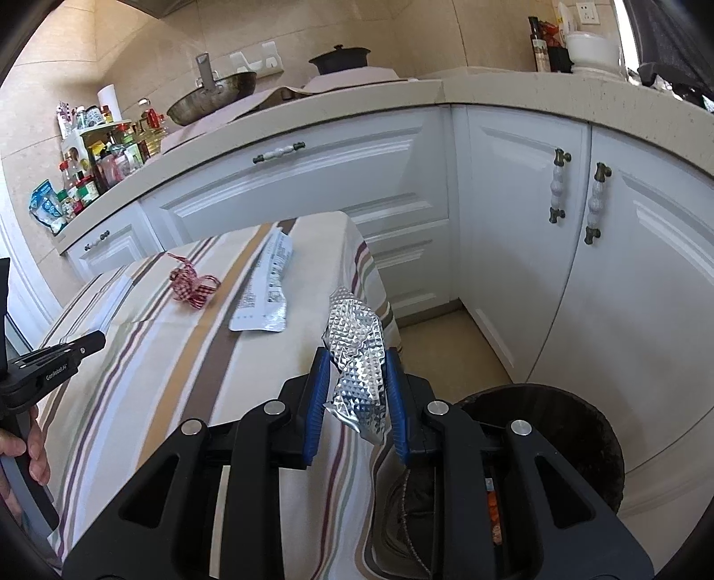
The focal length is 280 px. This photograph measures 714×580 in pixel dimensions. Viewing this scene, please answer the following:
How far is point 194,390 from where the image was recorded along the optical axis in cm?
16.6

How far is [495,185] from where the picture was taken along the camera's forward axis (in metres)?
0.503

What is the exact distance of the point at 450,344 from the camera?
0.872 m

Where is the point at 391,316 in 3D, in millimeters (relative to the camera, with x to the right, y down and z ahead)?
(65, 55, 535)

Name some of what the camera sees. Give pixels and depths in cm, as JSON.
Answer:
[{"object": "white cabinets", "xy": [513, 268], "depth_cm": 53.0}, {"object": "wok", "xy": [210, 96], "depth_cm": 54.5}, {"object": "wrapper", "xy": [266, 290], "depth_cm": 21.2}, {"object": "ribbon", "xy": [194, 286], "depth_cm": 23.6}, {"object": "tablecloth", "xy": [147, 379], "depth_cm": 18.0}, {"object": "dark lidded pot", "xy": [339, 58], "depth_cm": 61.5}]

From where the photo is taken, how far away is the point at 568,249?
346mm

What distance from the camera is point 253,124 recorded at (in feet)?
1.556

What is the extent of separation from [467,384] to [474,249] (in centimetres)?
39.9

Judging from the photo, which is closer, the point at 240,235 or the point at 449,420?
the point at 449,420

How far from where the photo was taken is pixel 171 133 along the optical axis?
726 mm

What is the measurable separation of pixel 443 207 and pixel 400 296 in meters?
0.312

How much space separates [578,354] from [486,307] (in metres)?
0.367

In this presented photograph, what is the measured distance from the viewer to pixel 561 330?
40.7 cm

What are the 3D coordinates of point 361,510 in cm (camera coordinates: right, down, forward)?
(0.4, 22.3, 21.0)

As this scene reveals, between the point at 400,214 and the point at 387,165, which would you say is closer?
the point at 387,165

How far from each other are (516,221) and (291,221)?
1.381 ft

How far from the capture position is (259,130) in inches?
19.10

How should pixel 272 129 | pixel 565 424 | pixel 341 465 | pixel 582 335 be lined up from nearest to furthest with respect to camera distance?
1. pixel 341 465
2. pixel 565 424
3. pixel 582 335
4. pixel 272 129
